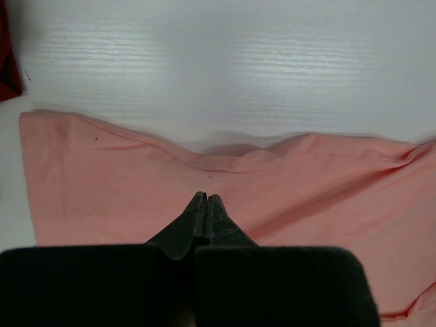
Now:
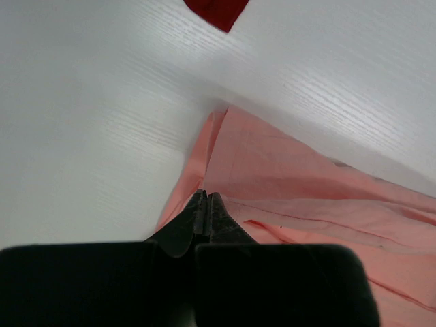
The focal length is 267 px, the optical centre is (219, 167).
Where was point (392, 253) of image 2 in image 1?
hidden
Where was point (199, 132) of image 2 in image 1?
hidden
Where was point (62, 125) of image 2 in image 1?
out of view
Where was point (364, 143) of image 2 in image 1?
hidden
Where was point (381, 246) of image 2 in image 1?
hidden
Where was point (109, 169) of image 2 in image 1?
out of view
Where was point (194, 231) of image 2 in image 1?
on the gripper
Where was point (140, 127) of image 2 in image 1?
out of view
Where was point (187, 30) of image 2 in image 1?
out of view
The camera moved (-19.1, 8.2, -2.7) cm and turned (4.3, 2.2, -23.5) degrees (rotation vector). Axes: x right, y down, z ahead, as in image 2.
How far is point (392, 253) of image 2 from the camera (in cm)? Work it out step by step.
Same point in image 1: hidden, so can't triangulate
Depth ≈ 31.3 cm
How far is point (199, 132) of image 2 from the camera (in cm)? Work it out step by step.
Same point in image 1: hidden, so can't triangulate
Depth ≈ 26.2 cm
